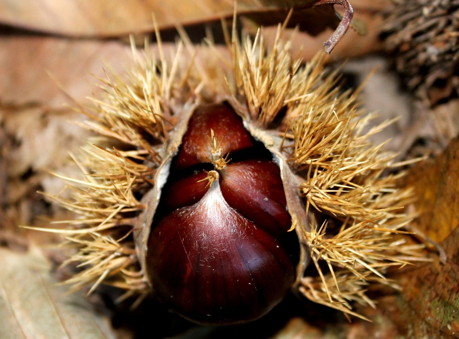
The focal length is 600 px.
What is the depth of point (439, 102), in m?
0.14
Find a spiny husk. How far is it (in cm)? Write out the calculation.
Position in the image: (296, 142)
Edges: (95, 139), (409, 192)
Size in the image = √((409 − 95)² + (192 − 139)²) = 318 px
Actual size ≈ 6.0 cm
Distance from the camera = focal length × actual size ÷ size in the image = 600 × 6.0 ÷ 318 = 11.3 cm
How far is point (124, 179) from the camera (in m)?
0.11
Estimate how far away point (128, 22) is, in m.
0.14
